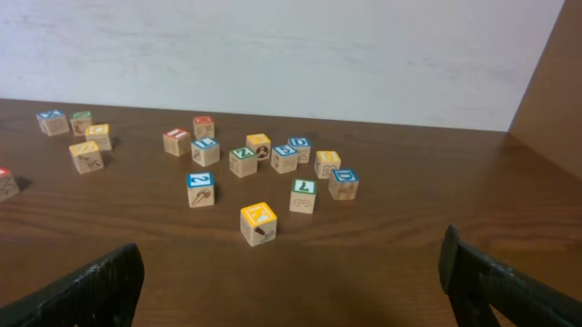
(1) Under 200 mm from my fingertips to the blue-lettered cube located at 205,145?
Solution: No.
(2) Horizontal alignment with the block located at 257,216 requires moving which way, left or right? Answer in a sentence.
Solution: With the gripper as reference, the block located at 257,216 sits to the left.
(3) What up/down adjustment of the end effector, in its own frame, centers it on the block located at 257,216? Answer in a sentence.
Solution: The up/down move of the end effector in its own frame that lines it up with the block located at 257,216 is 10.8 cm down.
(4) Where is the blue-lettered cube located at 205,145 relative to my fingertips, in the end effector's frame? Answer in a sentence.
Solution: The fingertips will meet the blue-lettered cube located at 205,145 after a gripper-frame move of 12.2 cm to the left, 8.4 cm down and 32.4 cm forward.
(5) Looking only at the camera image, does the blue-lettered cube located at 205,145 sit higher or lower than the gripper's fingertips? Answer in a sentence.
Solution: The blue-lettered cube located at 205,145 is higher in the camera image.
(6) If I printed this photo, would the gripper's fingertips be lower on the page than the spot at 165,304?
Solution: No.
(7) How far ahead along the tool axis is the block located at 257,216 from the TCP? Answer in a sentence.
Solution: The gripper's remaining advance to be level with the block located at 257,216 is 18.5 cm.
